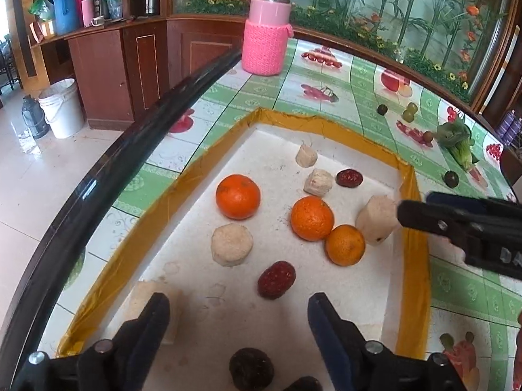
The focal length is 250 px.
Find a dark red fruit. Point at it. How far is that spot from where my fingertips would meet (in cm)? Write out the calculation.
Where the fingertips would meet: pixel (237, 296), depth: about 13.1 cm
Dark red fruit: pixel (276, 280), depth: about 16.1 cm
Forward = object depth - fingertip depth = 16.1 - 13.1 = 3.0 cm
Right of the fingertips: about 2.6 cm
Down from the fingertips: about -0.2 cm
Total distance = sqrt(forward^2 + right^2 + down^2) = sqrt(3.0^2 + 2.6^2 + (-0.2)^2) = 4.0 cm
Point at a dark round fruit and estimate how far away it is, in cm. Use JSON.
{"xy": [251, 369], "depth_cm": 12.3}
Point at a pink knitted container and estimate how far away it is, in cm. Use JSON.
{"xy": [265, 43], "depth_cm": 32.2}
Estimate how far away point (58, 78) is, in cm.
122.6
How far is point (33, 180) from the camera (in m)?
1.158
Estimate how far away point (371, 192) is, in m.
0.237
